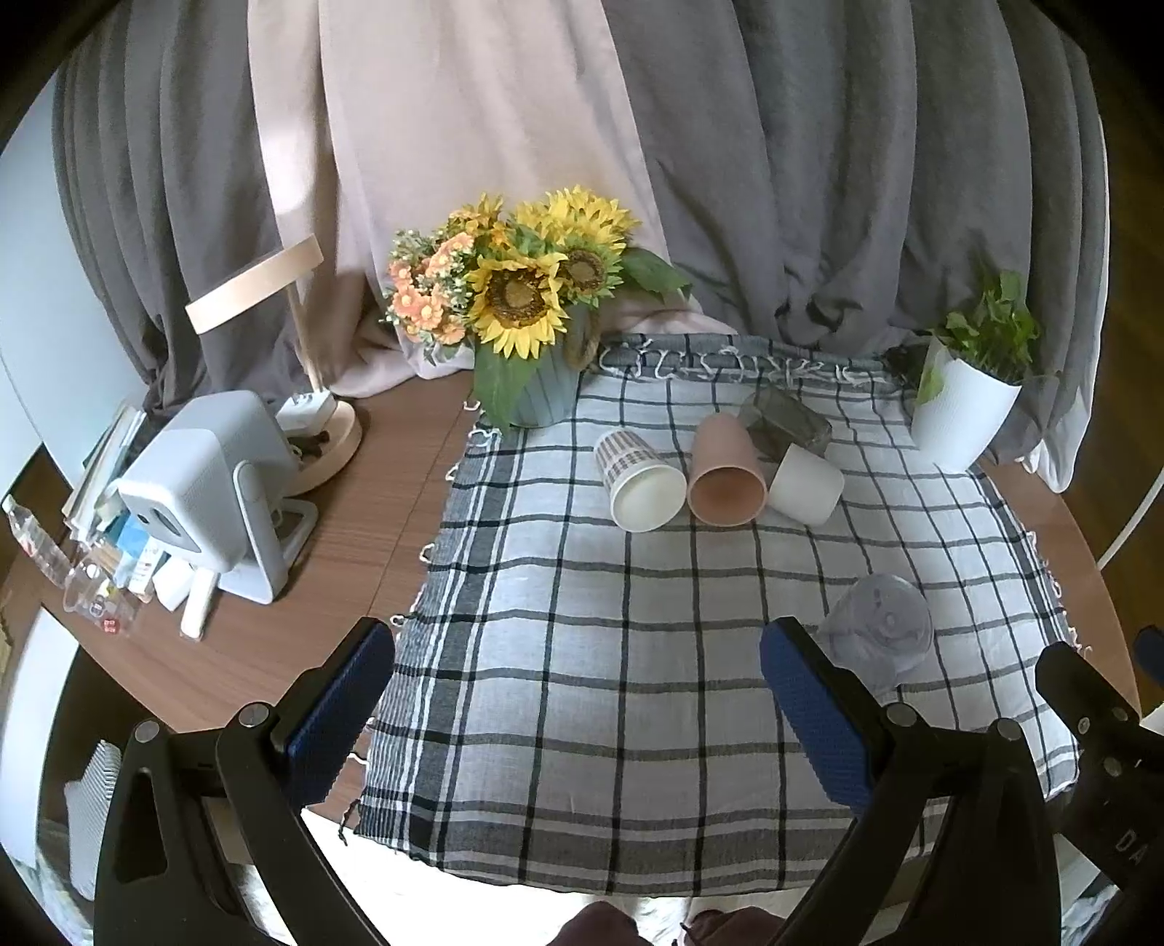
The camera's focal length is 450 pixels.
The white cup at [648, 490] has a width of 6.3 cm.
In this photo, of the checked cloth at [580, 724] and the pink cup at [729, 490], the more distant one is the pink cup.
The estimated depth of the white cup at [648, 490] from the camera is 39.9 cm.
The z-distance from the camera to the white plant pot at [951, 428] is 40.5 cm.
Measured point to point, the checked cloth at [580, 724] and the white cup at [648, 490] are 20.9 cm apart.
